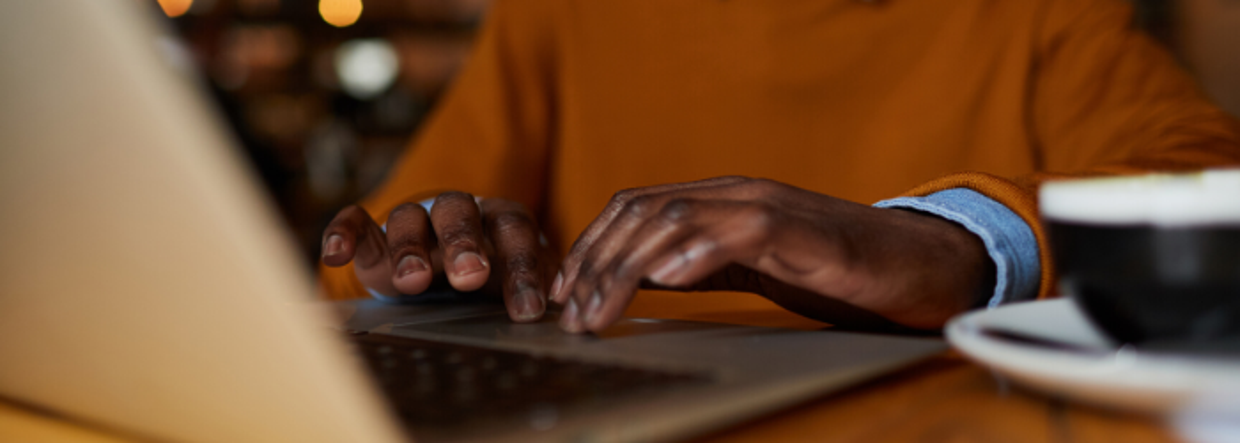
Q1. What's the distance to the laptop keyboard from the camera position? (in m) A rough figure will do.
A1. 0.53

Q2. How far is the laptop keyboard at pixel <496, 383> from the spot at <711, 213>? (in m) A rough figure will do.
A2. 0.20

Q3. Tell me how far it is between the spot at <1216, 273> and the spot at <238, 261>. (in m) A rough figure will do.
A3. 0.46

